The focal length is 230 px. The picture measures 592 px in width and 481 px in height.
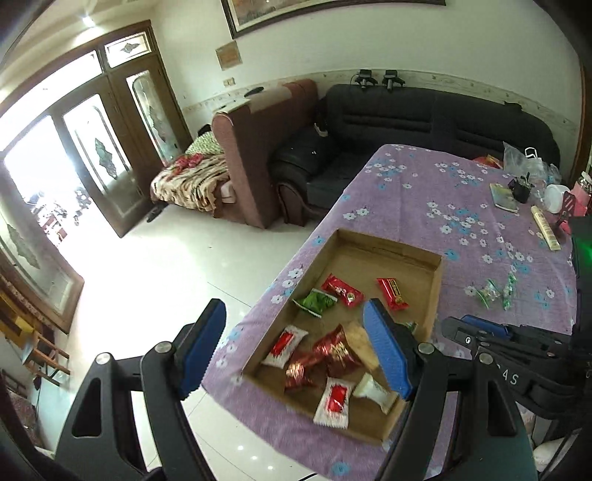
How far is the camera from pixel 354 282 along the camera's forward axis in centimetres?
36.7

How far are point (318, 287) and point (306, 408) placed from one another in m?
0.20

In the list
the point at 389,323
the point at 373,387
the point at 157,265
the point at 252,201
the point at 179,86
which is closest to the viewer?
the point at 389,323

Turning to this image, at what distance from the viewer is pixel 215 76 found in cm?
192.9

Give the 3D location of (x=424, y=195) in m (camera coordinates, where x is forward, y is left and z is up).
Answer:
(0.492, -0.327, 0.123)

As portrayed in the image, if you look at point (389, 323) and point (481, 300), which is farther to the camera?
point (481, 300)

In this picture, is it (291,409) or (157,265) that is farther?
(157,265)

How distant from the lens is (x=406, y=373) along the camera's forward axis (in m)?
0.07

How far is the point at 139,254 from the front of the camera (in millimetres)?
1867

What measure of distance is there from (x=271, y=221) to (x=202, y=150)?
4.040 ft

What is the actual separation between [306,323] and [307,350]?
0.04 metres

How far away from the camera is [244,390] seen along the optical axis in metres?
0.27

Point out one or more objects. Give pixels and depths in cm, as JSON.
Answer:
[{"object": "dark sofa", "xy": [407, 111], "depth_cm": 116.7}, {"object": "brown sofa", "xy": [252, 155], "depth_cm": 129.2}, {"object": "shallow cardboard tray", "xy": [437, 274], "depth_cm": 32.1}, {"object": "green packet", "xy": [315, 302], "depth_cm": 31.9}, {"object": "purple flowered table", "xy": [426, 192], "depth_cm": 49.7}, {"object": "red bar", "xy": [393, 294], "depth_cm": 31.8}]

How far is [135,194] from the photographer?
2312mm

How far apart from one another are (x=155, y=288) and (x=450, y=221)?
1.82 meters

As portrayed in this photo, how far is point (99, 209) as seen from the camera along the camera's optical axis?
75.98 inches

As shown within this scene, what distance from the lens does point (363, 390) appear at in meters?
0.23

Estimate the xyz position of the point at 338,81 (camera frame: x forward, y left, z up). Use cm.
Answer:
(146.5, -36.1, 130.7)
